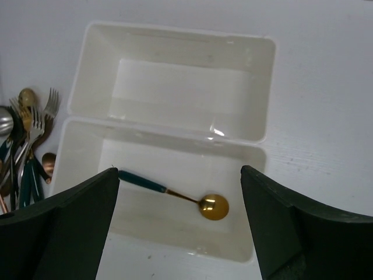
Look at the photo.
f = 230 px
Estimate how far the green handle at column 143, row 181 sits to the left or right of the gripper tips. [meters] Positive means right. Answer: -0.065
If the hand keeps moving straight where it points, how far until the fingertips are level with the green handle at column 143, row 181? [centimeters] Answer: 10.6
